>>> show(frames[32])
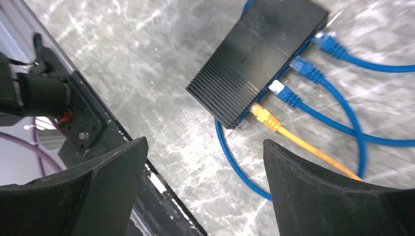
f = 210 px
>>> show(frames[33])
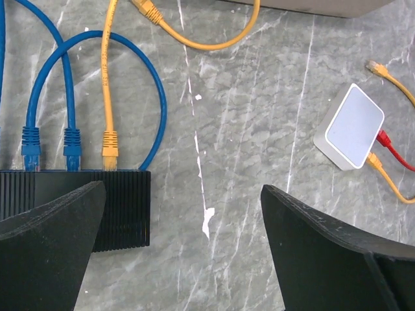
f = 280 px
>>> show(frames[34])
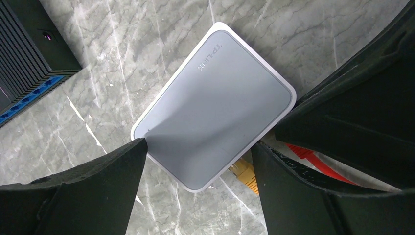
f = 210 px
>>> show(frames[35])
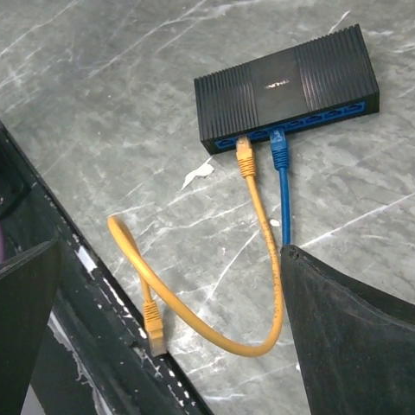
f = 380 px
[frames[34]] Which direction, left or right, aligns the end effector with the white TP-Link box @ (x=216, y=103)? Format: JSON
{"answer": "right"}
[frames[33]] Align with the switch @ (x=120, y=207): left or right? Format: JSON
{"answer": "left"}
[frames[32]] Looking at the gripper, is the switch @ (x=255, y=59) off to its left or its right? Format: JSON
{"answer": "right"}
